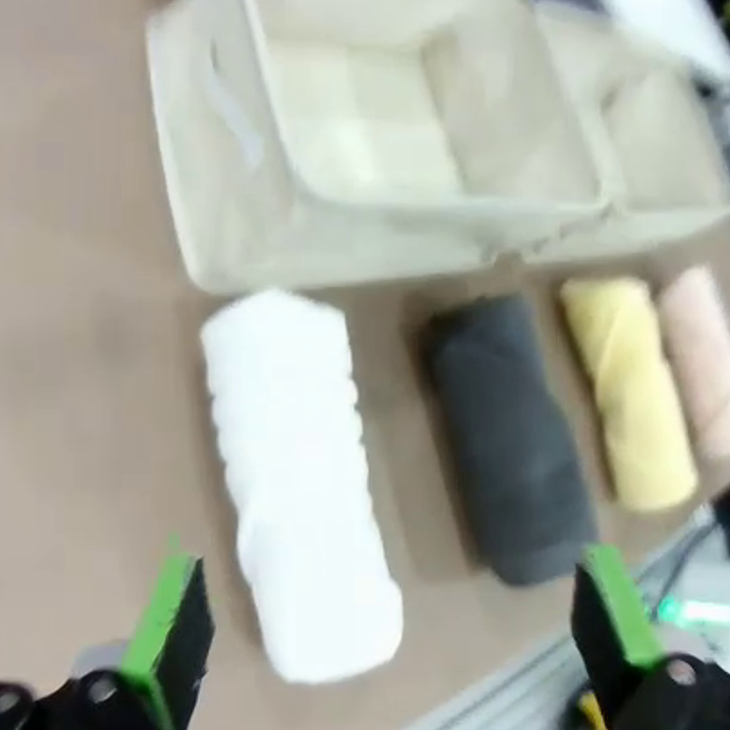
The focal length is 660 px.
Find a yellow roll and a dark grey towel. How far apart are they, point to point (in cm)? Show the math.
Yellow roll: pixel (611, 315), depth ≈ 56.5 cm
Dark grey towel: pixel (522, 487), depth ≈ 44.3 cm
Offset in the image plane ≈ 17.2 cm
Depth offset = 56.5 - 44.3 = 12.2 cm
Total distance = √(offset in the image plane² + depth offset²) = √(17.2² + 12.2²) = 21.1 cm
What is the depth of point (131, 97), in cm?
39.4
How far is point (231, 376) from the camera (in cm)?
34.9
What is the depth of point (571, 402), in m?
0.595
